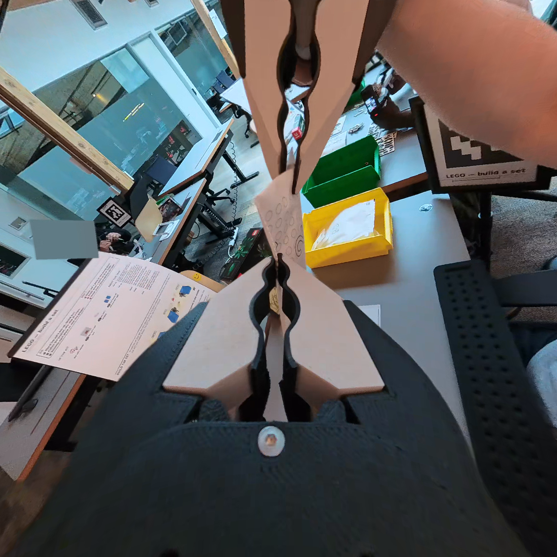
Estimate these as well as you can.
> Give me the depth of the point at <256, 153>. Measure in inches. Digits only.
163.9
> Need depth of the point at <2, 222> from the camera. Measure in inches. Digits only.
128.0
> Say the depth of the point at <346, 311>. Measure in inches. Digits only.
3.6
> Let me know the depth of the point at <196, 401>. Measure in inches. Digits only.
2.4
